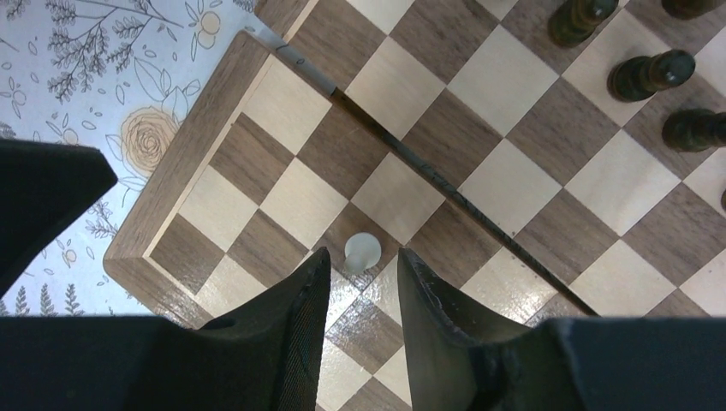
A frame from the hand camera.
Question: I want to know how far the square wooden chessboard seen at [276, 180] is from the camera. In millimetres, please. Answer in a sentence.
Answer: The square wooden chessboard seen at [276, 180] sits 165 millimetres from the camera.

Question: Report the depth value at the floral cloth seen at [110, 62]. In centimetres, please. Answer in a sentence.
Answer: In this image, the depth of the floral cloth seen at [110, 62] is roughly 19.6 centimetres.

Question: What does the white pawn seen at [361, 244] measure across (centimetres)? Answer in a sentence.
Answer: In reality, the white pawn seen at [361, 244] is 1.6 centimetres wide.

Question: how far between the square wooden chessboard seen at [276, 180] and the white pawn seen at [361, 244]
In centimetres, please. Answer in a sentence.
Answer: Measured point to point, the square wooden chessboard seen at [276, 180] and the white pawn seen at [361, 244] are 4.8 centimetres apart.

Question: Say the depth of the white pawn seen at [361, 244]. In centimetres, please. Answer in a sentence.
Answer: The white pawn seen at [361, 244] appears at a camera distance of 15.8 centimetres.

